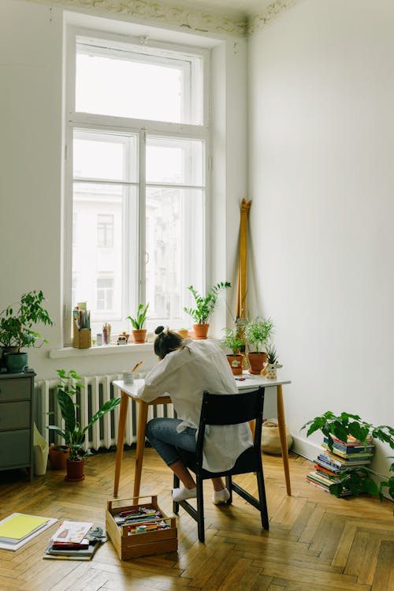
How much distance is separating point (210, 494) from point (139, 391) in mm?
963

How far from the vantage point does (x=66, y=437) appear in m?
4.29

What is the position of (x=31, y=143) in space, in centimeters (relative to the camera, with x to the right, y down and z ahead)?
(-131, -120, 454)

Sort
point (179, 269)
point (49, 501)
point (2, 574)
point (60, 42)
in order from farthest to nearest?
point (179, 269)
point (60, 42)
point (49, 501)
point (2, 574)

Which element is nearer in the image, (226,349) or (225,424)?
(225,424)

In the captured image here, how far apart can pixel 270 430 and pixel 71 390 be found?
1.67 meters

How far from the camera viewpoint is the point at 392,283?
12.1 ft

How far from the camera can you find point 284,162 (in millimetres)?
4824

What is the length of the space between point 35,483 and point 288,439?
200 centimetres

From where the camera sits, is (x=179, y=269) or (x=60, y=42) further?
(x=179, y=269)

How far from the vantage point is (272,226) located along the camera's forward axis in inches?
198

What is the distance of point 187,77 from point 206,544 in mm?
4186

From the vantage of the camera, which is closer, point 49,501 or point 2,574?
point 2,574

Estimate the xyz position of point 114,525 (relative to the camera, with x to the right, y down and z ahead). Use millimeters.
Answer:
(-444, 1236, 3104)

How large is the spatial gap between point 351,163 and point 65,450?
9.81 ft

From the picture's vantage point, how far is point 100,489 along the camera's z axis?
13.0 feet

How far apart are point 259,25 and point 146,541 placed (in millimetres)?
4365

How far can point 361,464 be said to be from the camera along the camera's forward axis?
12.7 ft

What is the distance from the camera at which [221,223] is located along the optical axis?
538cm

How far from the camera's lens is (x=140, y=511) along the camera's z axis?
10.8 ft

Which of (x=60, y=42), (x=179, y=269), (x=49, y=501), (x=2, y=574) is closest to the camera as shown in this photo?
(x=2, y=574)

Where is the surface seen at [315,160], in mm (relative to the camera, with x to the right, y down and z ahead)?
(911, -1035, 4422)

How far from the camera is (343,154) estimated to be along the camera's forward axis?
4117mm
